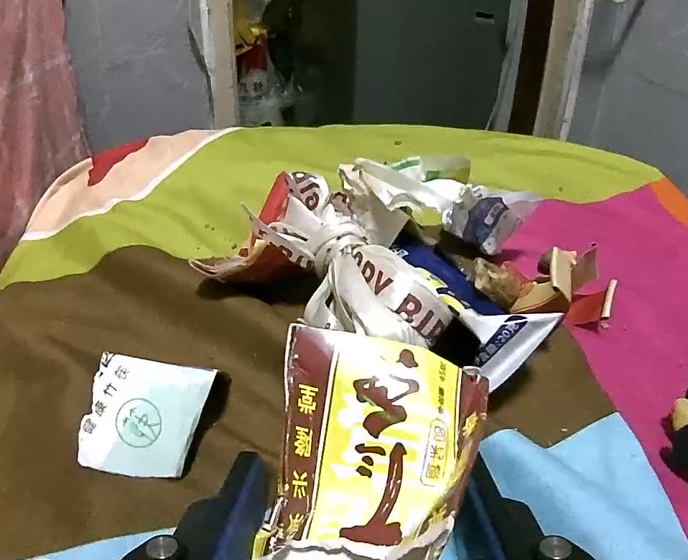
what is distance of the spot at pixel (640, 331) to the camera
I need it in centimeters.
17.7 cm
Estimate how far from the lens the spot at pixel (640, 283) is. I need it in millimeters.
204 mm
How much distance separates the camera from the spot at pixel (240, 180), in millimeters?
272 mm
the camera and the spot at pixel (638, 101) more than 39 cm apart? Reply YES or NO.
YES
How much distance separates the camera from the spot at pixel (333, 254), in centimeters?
16.2 cm
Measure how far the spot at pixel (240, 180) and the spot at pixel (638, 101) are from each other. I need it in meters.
0.929 m
